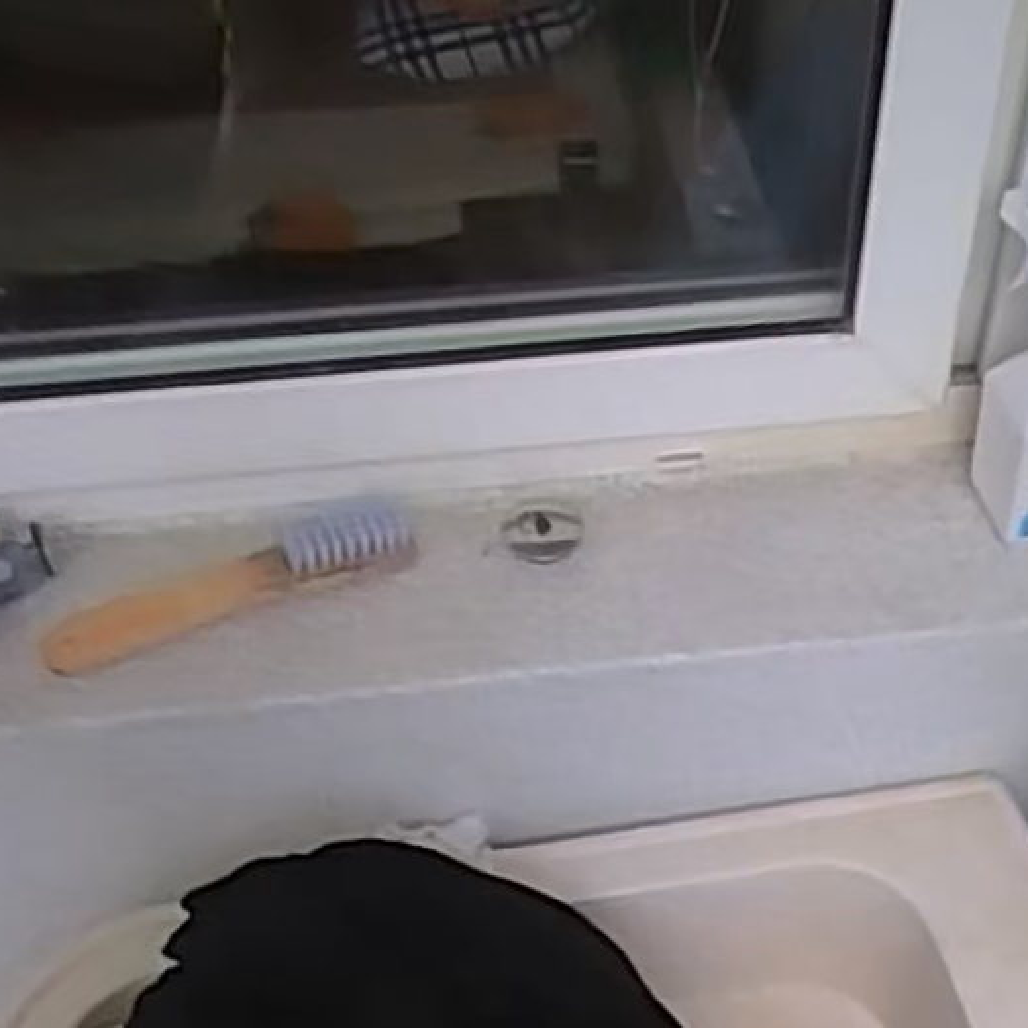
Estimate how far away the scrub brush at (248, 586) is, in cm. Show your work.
Opposite edges: (40, 647), (408, 523)
Physical span parallel to the image plane ≈ 21.4 cm
Span in pixels = √((408 − 40)² + (647 − 523)²) = 388 px
Focal length ≈ 1420 px
Distance from the camera = focal length × physical span / span in pixels = 1420 × 21.4 / 388 = 78.3 cm
